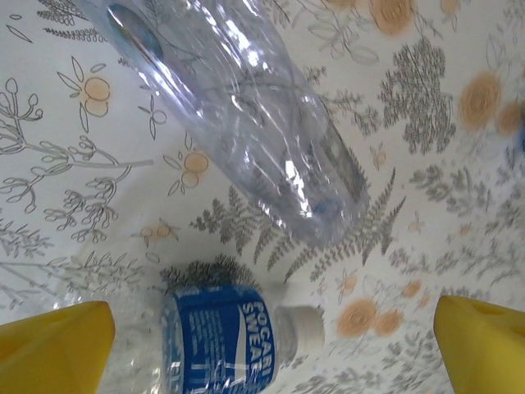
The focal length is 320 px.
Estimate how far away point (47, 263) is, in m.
0.165
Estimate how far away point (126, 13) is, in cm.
14.0
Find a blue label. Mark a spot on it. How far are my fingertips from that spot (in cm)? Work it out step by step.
Where the fingertips would meet: pixel (271, 314), depth ≈ 9.4 cm
Blue label: pixel (223, 353), depth ≈ 15.2 cm
Ahead = object depth − fingertip depth = 15.2 − 9.4 = 5.8 cm
Right of the fingertips ≈ -2.2 cm
Down from the fingertips ≈ 4.0 cm
Distance = √(ahead² + right² + down²) = √(5.8² + (-2.2)² + 4.0²) = 7.4 cm
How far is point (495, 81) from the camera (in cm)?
23.3
